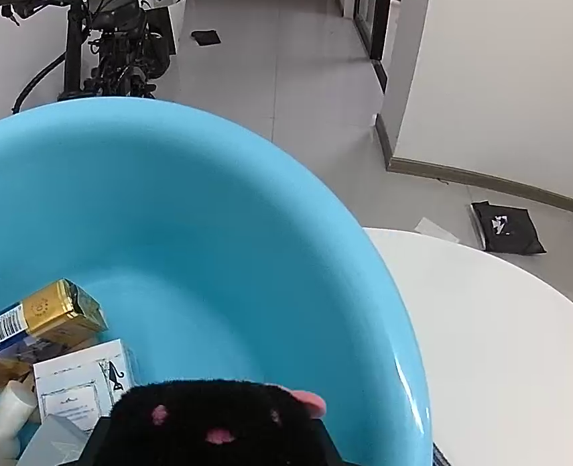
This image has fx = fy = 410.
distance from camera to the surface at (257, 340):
0.205 metres
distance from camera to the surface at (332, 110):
1.830 metres
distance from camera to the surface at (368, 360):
0.130 metres
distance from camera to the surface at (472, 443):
0.244 metres
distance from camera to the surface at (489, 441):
0.245 metres
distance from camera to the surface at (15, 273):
0.213 metres
